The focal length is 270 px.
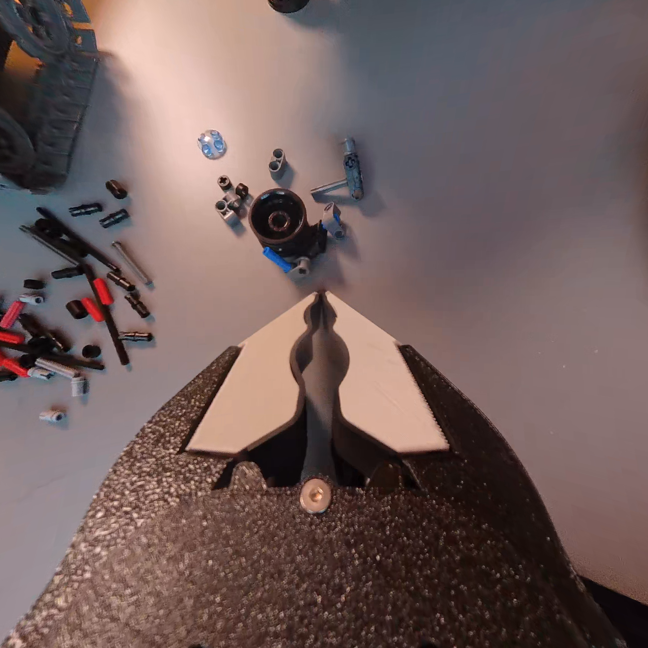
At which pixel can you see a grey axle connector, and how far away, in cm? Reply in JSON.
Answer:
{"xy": [352, 168], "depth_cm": 14.8}

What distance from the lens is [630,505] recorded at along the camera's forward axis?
135mm

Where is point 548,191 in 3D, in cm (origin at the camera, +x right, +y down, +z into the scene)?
(13.1, -7.8, 15.9)

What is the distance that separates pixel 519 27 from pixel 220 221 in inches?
8.95

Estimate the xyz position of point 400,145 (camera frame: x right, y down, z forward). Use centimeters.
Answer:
(4.7, -10.9, 16.6)

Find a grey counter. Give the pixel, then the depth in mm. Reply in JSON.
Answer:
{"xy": [491, 175], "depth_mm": 162}

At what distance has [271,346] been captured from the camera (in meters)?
0.10

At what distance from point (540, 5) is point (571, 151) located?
4.09 inches

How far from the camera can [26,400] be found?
0.495 feet

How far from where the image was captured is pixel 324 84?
0.17m

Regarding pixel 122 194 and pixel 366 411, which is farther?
pixel 122 194

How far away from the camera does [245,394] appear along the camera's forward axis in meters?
0.08

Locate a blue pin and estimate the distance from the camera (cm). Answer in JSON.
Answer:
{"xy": [277, 259], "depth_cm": 14.8}

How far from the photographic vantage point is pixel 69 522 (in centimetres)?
14.1

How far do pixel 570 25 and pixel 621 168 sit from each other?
10.1cm

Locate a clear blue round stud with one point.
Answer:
[212, 144]

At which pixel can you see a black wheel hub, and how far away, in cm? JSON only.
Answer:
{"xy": [277, 219], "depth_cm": 14.9}

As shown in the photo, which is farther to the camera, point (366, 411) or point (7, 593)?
point (7, 593)

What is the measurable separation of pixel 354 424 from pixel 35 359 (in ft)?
0.61

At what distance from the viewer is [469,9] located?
0.18 m

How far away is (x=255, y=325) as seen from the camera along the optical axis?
0.505ft

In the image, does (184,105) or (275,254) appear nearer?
(275,254)
